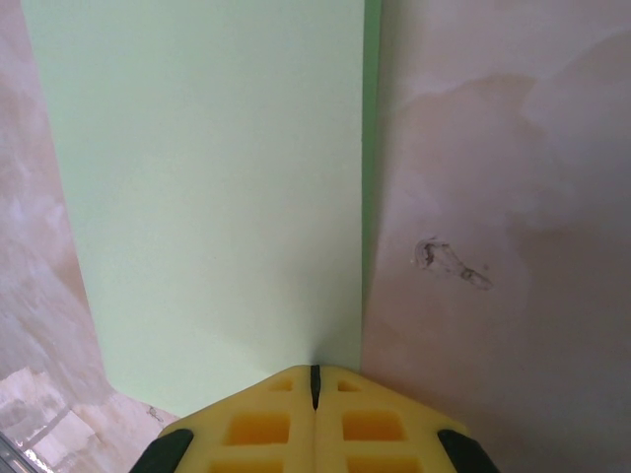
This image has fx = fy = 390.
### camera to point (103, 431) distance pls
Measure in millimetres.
That's 172 millimeters.

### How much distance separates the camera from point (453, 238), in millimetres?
67 millimeters.

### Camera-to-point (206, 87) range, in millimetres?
83 millimeters from the camera.

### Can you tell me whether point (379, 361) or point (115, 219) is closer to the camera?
Should be point (379, 361).

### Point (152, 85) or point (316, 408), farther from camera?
point (152, 85)

